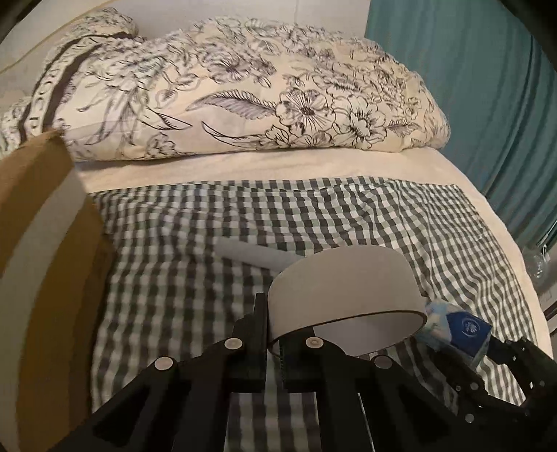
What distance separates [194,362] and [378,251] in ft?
0.274

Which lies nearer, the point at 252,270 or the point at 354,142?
the point at 252,270

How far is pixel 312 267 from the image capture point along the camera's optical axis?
90 mm

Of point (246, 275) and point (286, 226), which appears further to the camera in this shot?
point (286, 226)

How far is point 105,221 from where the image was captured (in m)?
0.231

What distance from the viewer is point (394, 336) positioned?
0.367ft

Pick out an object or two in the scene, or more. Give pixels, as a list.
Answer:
- teal curtain (498, 102)

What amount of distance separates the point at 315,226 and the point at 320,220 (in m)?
0.011

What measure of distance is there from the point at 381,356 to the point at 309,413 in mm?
109

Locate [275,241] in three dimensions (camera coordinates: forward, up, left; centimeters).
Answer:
(23.4, -1.6, 0.3)

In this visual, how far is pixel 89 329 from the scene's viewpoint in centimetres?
12.6

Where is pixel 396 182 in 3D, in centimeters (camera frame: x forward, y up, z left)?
(31.4, 7.1, -18.5)

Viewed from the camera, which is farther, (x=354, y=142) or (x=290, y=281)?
(x=354, y=142)

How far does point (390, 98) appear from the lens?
391 mm

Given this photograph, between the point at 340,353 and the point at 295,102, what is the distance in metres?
0.358

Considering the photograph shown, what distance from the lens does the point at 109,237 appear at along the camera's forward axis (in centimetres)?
19.0

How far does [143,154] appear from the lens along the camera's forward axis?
0.987ft

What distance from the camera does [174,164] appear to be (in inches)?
13.00
